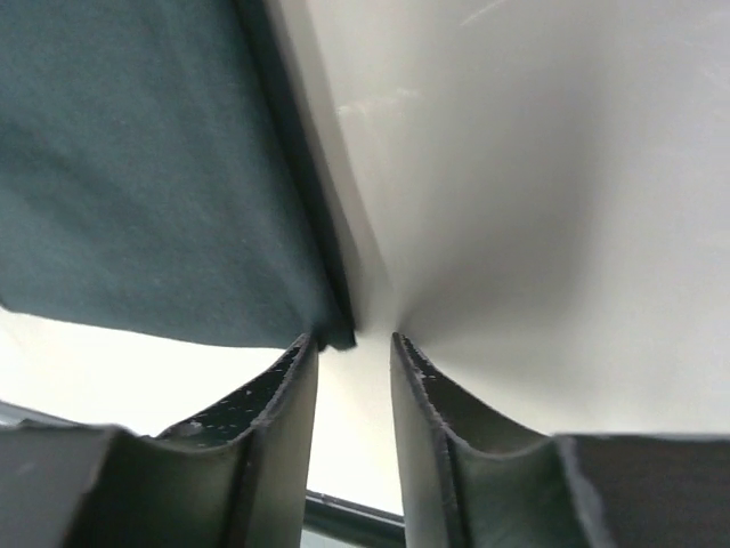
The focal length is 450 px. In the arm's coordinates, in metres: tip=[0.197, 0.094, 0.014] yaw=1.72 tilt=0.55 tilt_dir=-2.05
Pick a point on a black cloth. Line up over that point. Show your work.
Black cloth: at (153, 199)
Where the gripper would land: (363, 325)
Error right in the picture ≈ -0.083 m
Error up in the picture ≈ 0.034 m
Picture right, in the arm's axes = (cos(yaw), sin(yaw)) = (cos(1.72), sin(1.72)) = (-0.149, 0.989)
Picture up, in the arm's axes = (-sin(yaw), cos(yaw)) = (-0.989, -0.149)
Move = error right × picture right + error up × picture up = -0.083 × (-0.149, 0.989) + 0.034 × (-0.989, -0.149) = (-0.021, -0.087) m
Goal = tip + move = (0.197, 0.094) + (-0.021, -0.087) = (0.176, 0.007) m
Length of the move = √((-0.021)² + (-0.087)²) = 0.089 m
Lined up before the move (within 0.02 m)? 0.089 ≥ 0.02, so no
